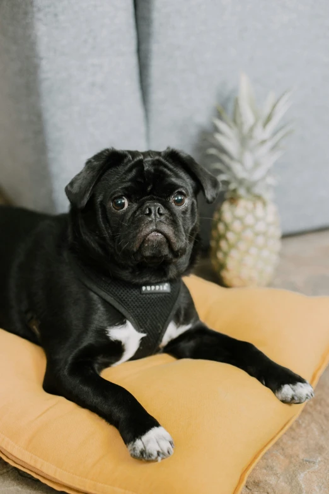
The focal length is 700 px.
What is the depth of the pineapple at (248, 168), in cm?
95.5
